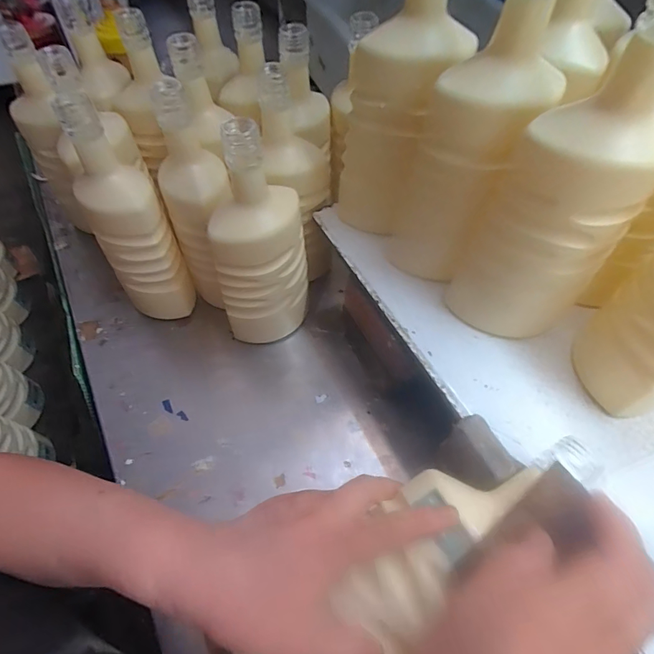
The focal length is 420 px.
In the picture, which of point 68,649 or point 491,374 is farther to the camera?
point 491,374

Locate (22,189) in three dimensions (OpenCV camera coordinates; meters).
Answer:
(-0.820, -0.370, 1.129)

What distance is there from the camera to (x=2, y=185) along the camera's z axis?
112.4 cm

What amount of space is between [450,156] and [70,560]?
0.384m

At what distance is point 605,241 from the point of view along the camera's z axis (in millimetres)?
290

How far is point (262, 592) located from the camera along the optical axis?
9.18 inches

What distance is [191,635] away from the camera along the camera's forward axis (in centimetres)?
35.1

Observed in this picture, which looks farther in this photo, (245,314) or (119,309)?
(119,309)

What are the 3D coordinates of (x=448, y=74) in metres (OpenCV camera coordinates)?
(0.086, -0.179, 0.298)

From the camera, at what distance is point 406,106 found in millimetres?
339

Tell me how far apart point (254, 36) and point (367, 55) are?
0.571ft

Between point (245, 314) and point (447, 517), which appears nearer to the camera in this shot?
point (447, 517)

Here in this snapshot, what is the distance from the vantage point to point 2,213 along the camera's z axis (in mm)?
1173

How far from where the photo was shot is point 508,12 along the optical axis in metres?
0.261

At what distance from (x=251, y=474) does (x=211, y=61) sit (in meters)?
0.461

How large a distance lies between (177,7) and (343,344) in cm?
64.1

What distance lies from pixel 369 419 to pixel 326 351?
98 mm

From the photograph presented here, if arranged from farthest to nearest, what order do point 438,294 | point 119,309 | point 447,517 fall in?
point 119,309 → point 438,294 → point 447,517

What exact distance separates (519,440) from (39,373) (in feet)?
2.561

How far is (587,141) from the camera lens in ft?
0.825

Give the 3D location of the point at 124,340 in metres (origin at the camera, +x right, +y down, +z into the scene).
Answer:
(-0.242, 0.016, 0.501)

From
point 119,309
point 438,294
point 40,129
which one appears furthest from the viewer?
point 119,309

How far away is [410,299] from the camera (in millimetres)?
399
